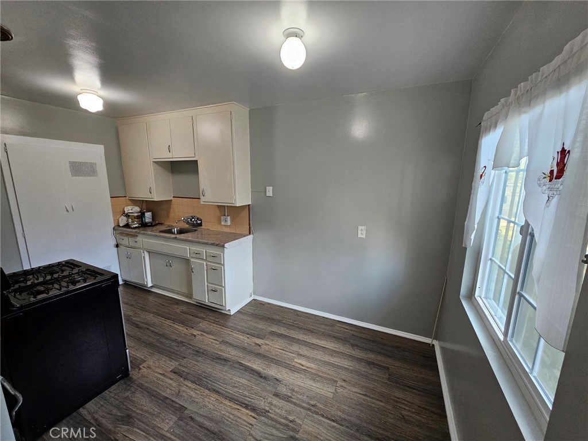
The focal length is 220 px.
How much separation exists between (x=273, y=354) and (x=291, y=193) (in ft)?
5.48

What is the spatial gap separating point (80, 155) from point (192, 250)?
190 cm

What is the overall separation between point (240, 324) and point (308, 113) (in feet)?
8.09

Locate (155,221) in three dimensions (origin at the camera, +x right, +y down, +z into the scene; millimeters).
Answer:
(-2256, 14, 3602)

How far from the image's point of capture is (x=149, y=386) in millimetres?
1722

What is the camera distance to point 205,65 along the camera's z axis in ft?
5.48

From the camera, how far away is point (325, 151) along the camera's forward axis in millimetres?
2371

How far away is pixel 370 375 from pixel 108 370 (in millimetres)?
2081

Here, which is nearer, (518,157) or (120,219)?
(518,157)

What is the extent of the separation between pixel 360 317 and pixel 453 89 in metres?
2.35

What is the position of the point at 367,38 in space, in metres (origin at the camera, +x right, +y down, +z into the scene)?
(0.45, -1.10, 1.33)

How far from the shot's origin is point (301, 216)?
260 centimetres

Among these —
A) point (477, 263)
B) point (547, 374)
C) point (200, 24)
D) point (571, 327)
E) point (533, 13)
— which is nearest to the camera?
point (571, 327)

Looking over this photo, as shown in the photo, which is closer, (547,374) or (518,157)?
(547,374)

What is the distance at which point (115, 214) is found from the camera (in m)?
3.34

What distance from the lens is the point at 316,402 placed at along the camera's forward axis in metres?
1.62

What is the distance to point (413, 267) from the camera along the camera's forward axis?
2.18m

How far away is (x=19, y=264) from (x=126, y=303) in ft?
3.65

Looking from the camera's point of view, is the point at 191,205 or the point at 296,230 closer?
the point at 296,230

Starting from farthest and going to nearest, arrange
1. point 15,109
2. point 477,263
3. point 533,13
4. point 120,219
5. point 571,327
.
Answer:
1. point 120,219
2. point 15,109
3. point 477,263
4. point 533,13
5. point 571,327

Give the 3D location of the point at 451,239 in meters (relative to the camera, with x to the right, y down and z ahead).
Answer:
(1.44, 0.18, 2.02)

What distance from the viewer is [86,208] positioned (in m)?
2.91

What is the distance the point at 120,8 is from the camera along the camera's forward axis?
1.13 m
